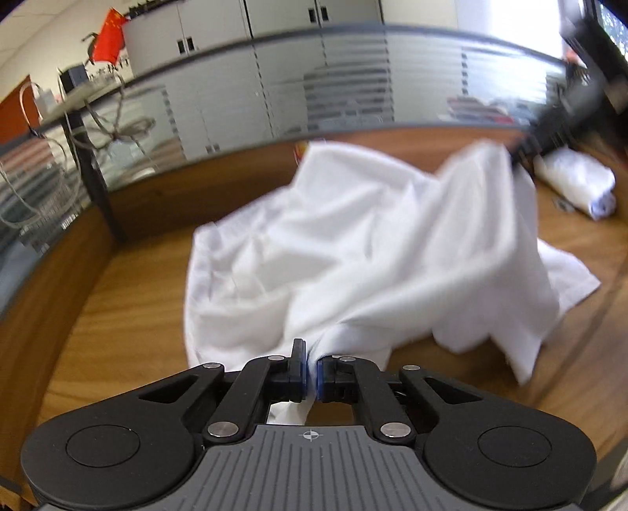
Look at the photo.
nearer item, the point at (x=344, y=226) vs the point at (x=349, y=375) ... the point at (x=349, y=375)
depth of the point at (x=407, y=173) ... 0.37 m
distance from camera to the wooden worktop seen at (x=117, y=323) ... 0.37 m
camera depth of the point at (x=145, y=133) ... 0.44 m
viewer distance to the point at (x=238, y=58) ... 0.39 m
